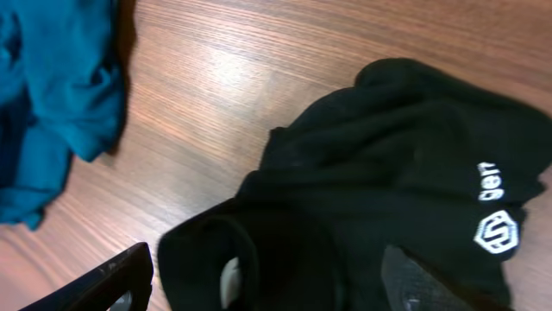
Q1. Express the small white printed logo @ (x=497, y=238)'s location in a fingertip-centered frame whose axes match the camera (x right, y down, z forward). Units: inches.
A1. [4.9, 0.5, 2.4]

